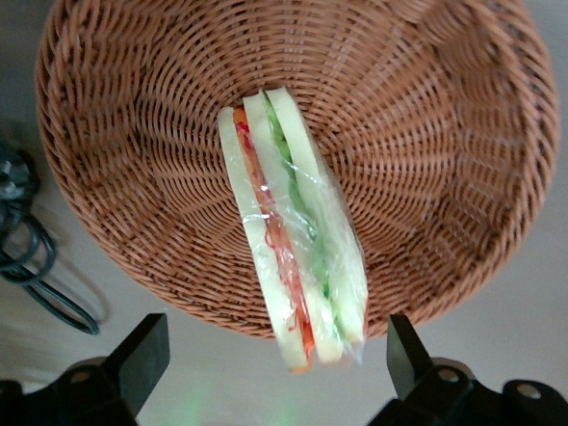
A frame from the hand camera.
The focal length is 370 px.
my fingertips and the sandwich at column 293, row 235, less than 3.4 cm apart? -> No.
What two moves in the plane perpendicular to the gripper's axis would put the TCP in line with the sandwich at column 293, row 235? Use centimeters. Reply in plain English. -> Aligning the claw with the sandwich at column 293, row 235 in gripper coordinates takes 0.4 cm right and 2.7 cm up.
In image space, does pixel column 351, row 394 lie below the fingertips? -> Yes.
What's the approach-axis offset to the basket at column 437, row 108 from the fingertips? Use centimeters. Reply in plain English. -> The forward offset of the basket at column 437, row 108 from the gripper's fingertips along the gripper's pointing direction is 7.7 cm.
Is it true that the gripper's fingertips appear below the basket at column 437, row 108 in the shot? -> Yes.
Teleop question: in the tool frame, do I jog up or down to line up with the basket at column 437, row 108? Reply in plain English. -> In the gripper's frame, pointing straight at the basket at column 437, row 108 requires the gripper to move up.
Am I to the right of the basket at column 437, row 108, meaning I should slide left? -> No.
